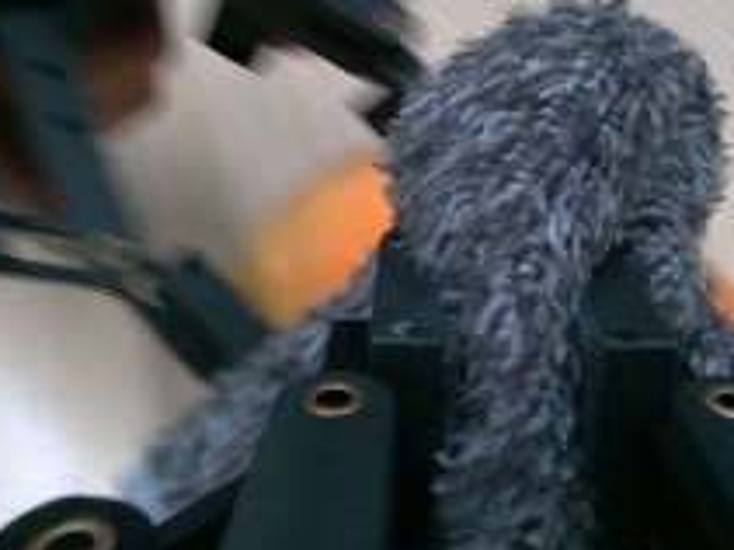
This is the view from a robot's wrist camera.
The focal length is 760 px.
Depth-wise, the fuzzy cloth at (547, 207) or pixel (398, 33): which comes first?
The fuzzy cloth at (547, 207) is the nearer one.
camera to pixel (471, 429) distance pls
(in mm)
Its depth is about 78 millimetres.
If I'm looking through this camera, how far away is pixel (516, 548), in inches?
The camera is 2.9 inches from pixel (516, 548).
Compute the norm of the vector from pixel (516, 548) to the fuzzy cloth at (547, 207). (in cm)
It's about 3.5 centimetres.
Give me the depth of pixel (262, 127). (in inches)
Its depth is about 11.8 inches.
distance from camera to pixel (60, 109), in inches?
5.2 inches from the camera.
